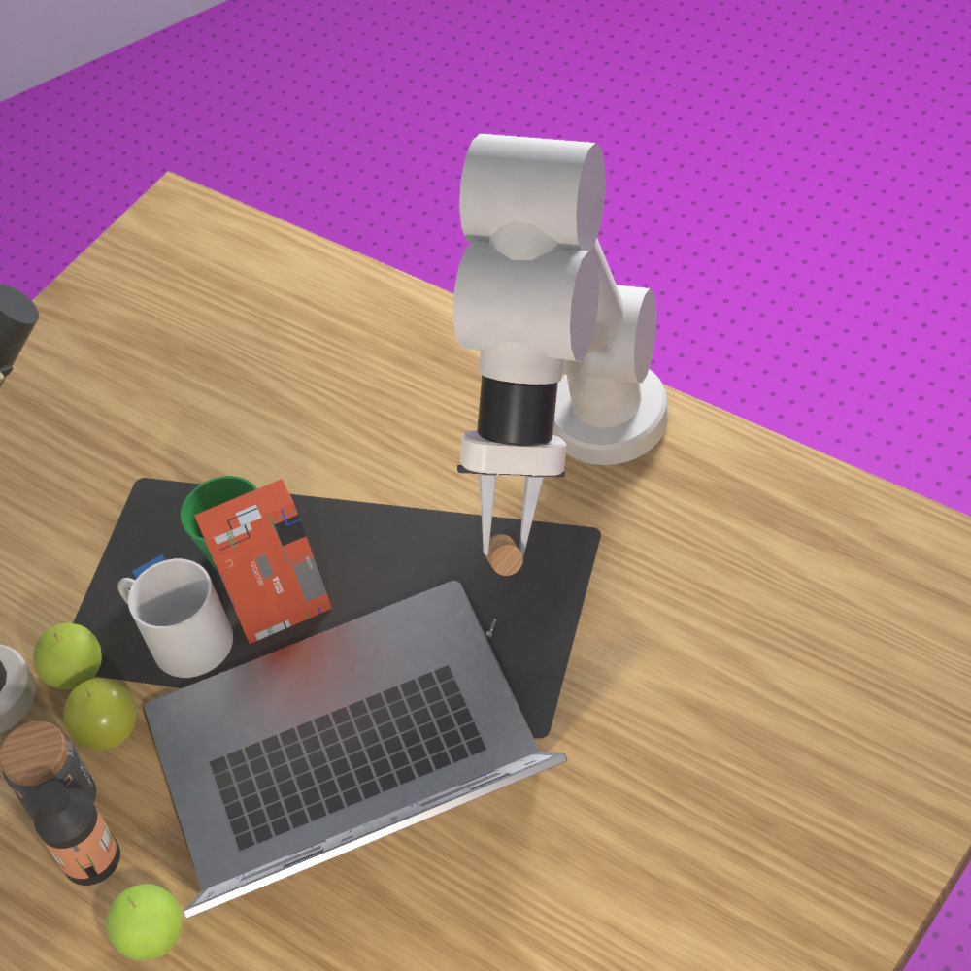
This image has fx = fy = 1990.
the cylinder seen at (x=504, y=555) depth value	1.9 m
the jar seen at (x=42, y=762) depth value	1.9 m
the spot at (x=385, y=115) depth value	4.0 m
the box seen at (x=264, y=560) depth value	2.0 m
